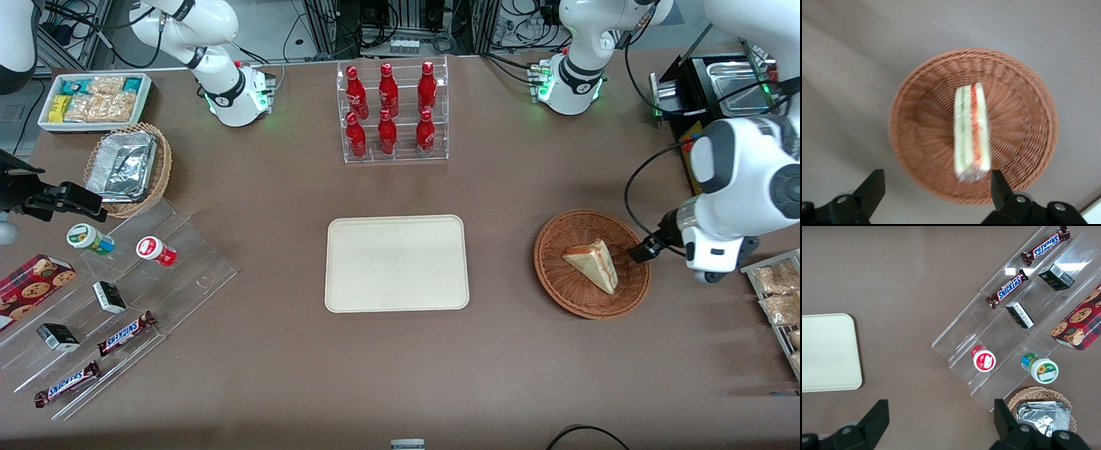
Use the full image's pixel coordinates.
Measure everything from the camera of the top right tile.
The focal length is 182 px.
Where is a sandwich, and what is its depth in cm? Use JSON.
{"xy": [971, 133], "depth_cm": 27.0}
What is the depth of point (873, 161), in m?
0.414
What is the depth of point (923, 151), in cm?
37.9
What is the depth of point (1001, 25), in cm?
31.6
